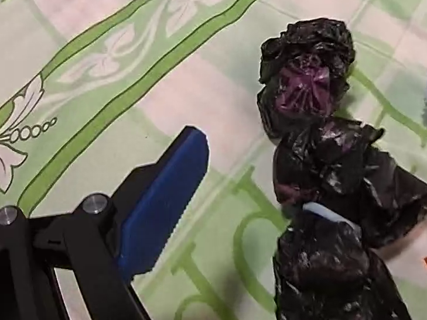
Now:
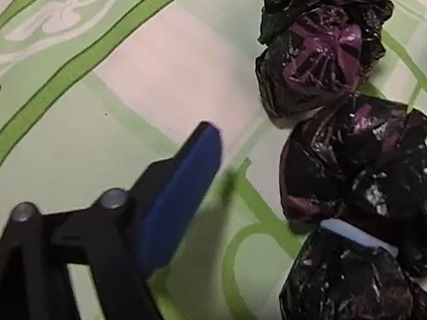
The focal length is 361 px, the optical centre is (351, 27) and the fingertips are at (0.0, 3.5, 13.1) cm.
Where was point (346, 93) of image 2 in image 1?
[320, 116]
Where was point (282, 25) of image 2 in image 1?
[274, 69]
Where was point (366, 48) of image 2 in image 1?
[334, 83]
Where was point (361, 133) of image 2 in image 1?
[327, 141]
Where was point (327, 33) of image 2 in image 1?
[305, 73]
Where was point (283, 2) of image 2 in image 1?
[274, 52]
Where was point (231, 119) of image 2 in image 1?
[239, 138]
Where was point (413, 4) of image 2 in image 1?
[383, 47]
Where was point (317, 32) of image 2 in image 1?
[298, 73]
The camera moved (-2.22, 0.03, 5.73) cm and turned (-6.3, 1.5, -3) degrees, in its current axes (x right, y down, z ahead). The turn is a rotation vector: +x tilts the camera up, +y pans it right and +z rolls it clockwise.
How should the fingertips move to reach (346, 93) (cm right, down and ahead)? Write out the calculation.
Same point in image 1: (320, 116)
Lens distortion: small
With the camera's turn undone = (320, 116) rotated by (6.3, -1.5, 3) degrees = (308, 73)
Shift in x = 308 - 346 = -38 px
Pixels from centre = 308 - 351 = -43 px
Depth = (focal length · move right - pixels from centre · move ahead) / shift = (361 · (-2.22) - (-43) · 5.73) / (-38) = (-801.42 - (-246.39)) / (-38) = -555.03 / (-38) = 14.6 cm
Right of the camera = (x - centre x) · depth / focal length = (346 - 351) · 14.6 / 361 = -0.2 cm
Down from the camera = (y - centre y) · depth / focal length = (93 - 27) · 14.6 / 361 = 2.7 cm
From the fingertips = (right, down, depth) - fingertips = (-0.2, 2.7, 14.6) - (0.0, 3.5, 13.1) = (-0.2, -0.8, 1.5) cm
Between the fingers? no
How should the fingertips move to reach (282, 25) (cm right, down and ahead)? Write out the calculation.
Same point in image 1: (274, 69)
Lens distortion: small
With the camera's turn undone = (274, 69) rotated by (6.3, -1.5, 3) degrees = (263, 25)
Shift in x = 263 - 282 = -19 px
Pixels from centre = 263 - 351 = -88 px
Depth = (focal length · move right - pixels from centre · move ahead) / shift = (361 · (-2.22) - (-88) · 5.73) / (-19) = (-801.42 - (-504.24)) / (-19) = -297.18 / (-19) = 15.6 cm
Right of the camera = (x - centre x) · depth / focal length = (282 - 351) · 15.6 / 361 = -3.0 cm
Down from the camera = (y - centre y) · depth / focal length = (25 - 27) · 15.6 / 361 = -0.1 cm
From the fingertips = (right, down, depth) - fingertips = (-3.0, -0.1, 15.6) - (0.0, 3.5, 13.1) = (-3.0, -3.6, 2.5) cm
Between the fingers? no
